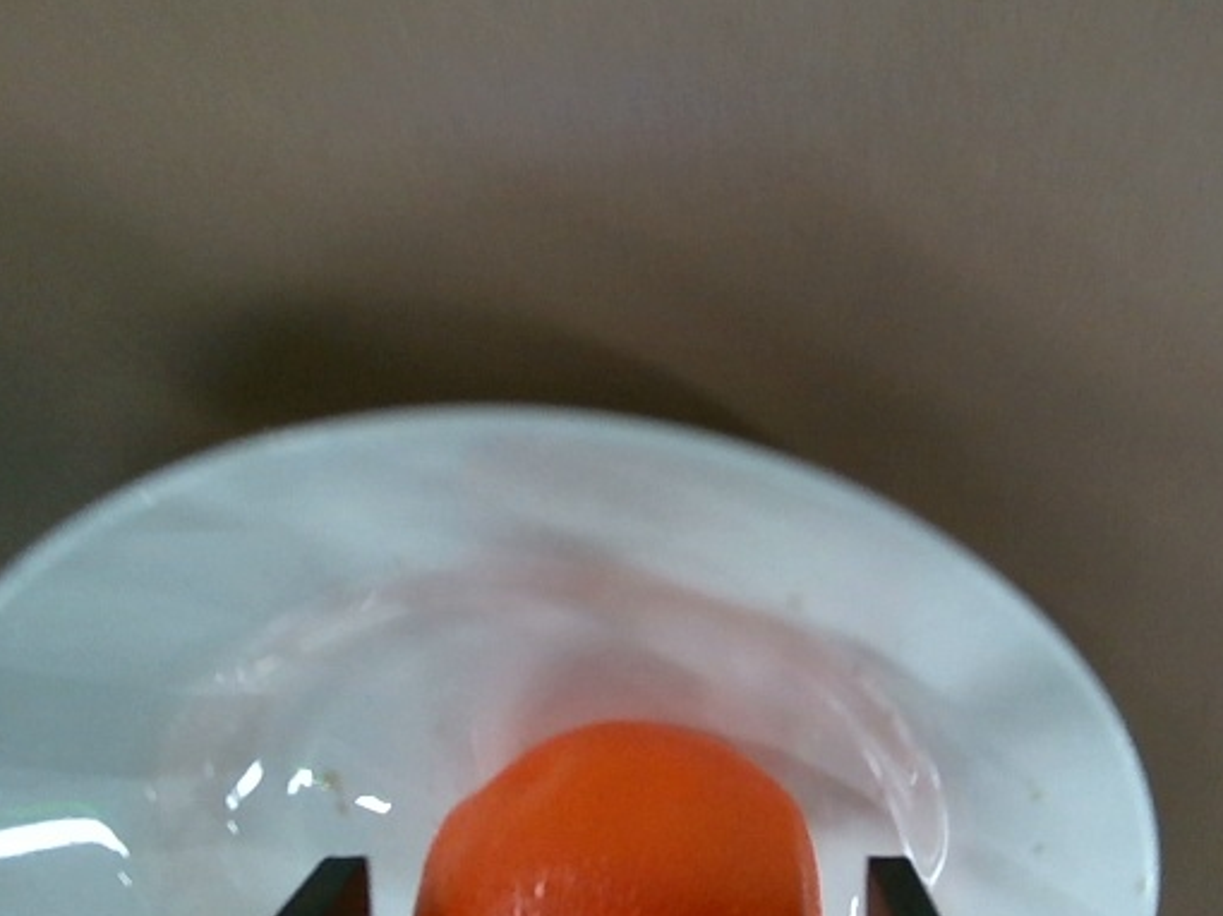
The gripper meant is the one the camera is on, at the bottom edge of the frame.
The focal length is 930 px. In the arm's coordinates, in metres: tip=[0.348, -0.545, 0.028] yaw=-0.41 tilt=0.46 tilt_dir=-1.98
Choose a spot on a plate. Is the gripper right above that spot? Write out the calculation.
Plate: at (193, 646)
Where the gripper would land: (625, 757)
Gap right in the image ≈ -0.070 m
Gap up in the image ≈ 0.043 m
Image right, in the arm's axes = (cos(yaw), sin(yaw)) = (cos(-0.41), sin(-0.41)) = (0.917, -0.399)
Image up, in the arm's axes = (-sin(yaw), cos(yaw)) = (0.399, 0.917)
Move = gap right · image right + gap up · image up = -0.070 · (0.917, -0.399) + 0.043 · (0.399, 0.917) = (-0.047, 0.067) m
Goal = tip + move = (0.348, -0.545) + (-0.047, 0.067) = (0.301, -0.478) m
Distance to move = √((-0.047)² + 0.067²) = 0.082 m
Lined up (within 0.02 m)? 0.082 ≥ 0.02, so no
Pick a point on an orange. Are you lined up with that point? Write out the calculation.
Orange: at (617, 910)
Where the gripper would land: (625, 757)
Gap right in the image ≈ 0.001 m
Gap up in the image ≈ 0.022 m, ignoring height (the point only appears below the landing spot because of the viewpoint)
Image right, in the arm's axes = (cos(yaw), sin(yaw)) = (cos(-0.41), sin(-0.41)) = (0.917, -0.399)
Image up, in the arm's axes = (-sin(yaw), cos(yaw)) = (0.399, 0.917)
Move = gap right · image right + gap up · image up = 0.001 · (0.917, -0.399) + 0.022 · (0.399, 0.917) = (0.010, 0.020) m
Goal = tip + move = (0.348, -0.545) + (0.010, 0.020) = (0.358, -0.525) m
Distance to move = √(0.010² + 0.020²) = 0.022 m
Lined up (within 0.02 m)? 0.022 ≥ 0.02, so no
